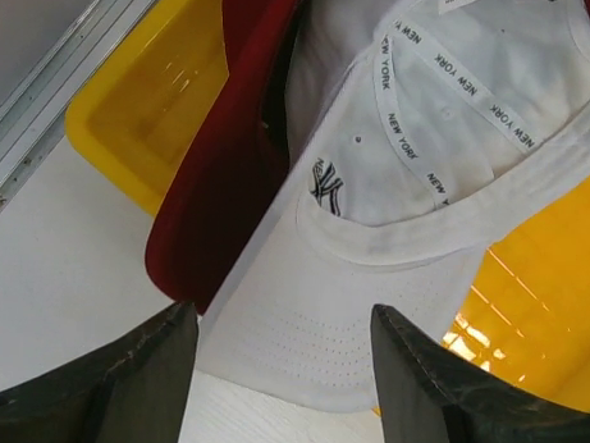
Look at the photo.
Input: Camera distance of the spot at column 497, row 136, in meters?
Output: approximately 0.300 meters
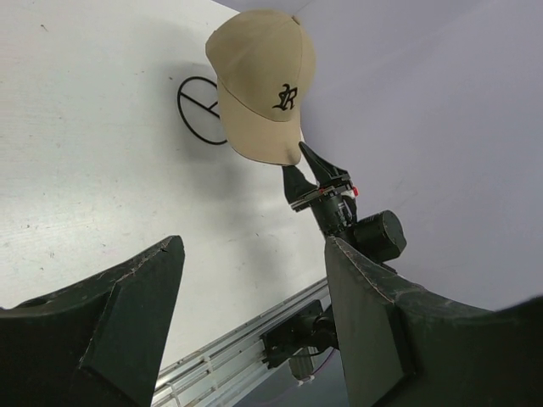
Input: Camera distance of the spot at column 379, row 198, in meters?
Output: approximately 0.851 meters
